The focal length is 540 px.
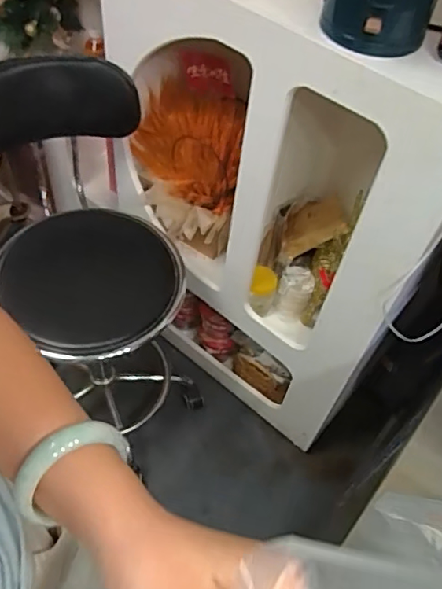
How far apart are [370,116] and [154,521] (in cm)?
63.5

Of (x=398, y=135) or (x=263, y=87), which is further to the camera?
(x=263, y=87)

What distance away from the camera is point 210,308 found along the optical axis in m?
1.397

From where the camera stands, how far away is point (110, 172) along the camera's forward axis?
1.577 meters

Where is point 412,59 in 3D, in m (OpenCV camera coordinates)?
(0.248, -0.304, 0.714)

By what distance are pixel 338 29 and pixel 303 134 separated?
14.88 inches

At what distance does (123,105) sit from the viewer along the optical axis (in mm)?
1053

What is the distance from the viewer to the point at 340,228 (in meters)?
1.105

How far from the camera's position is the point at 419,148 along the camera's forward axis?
2.304 ft

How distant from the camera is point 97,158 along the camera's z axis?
150.0 centimetres

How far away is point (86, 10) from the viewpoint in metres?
1.433

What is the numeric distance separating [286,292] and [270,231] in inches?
5.68

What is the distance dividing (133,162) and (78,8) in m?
0.554

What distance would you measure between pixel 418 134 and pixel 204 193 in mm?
591

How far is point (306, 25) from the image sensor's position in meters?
0.750

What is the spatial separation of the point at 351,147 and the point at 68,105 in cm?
55.2

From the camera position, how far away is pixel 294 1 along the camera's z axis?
0.793 m

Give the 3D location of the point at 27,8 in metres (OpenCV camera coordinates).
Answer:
(-0.468, -0.692, 1.322)

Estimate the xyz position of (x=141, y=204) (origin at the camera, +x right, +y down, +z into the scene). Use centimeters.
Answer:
(-17.8, -20.3, 122.0)
